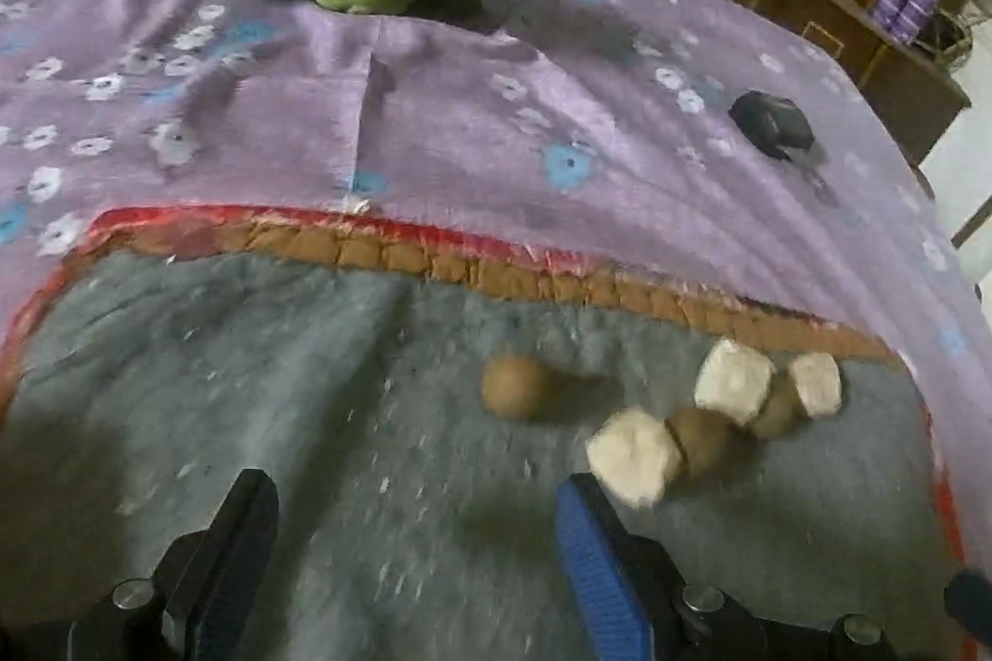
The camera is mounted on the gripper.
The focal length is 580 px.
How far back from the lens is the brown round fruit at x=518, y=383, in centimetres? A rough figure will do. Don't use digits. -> sixteen centimetres
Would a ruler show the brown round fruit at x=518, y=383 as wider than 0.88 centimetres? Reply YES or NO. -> YES
